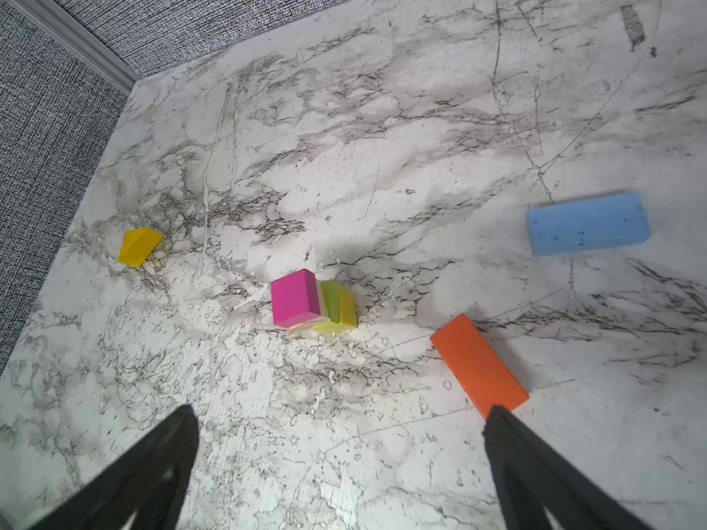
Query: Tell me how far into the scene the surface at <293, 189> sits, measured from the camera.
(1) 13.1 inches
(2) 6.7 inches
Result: (1) 13.1 inches
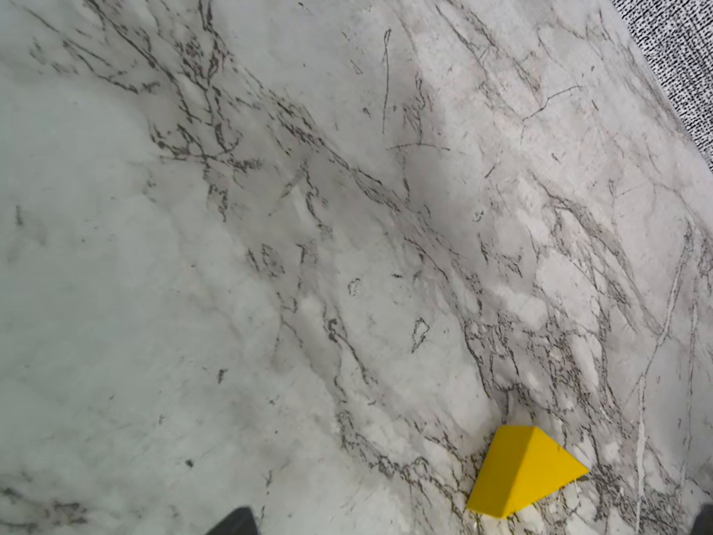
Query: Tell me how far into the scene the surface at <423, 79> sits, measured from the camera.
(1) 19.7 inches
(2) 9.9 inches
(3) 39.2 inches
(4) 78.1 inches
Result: (2) 9.9 inches
